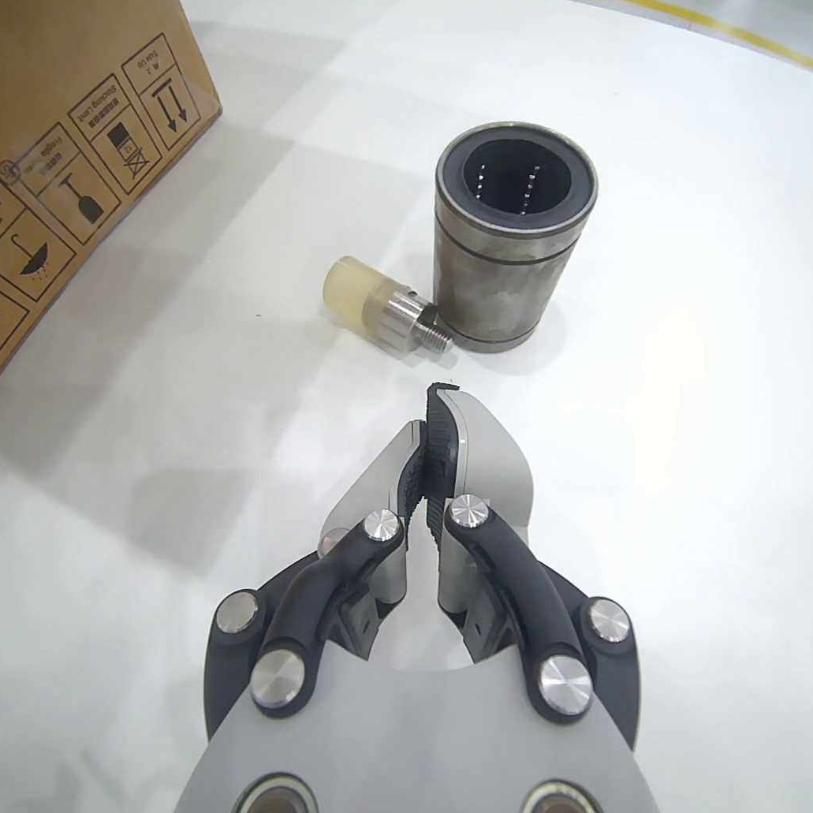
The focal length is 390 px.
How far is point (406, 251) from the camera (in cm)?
19.6
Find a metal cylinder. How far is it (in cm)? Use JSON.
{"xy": [513, 187], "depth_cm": 14.0}
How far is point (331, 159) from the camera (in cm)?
21.9
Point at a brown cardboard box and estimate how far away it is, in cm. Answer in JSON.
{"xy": [65, 97], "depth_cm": 15.3}
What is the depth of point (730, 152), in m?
0.225
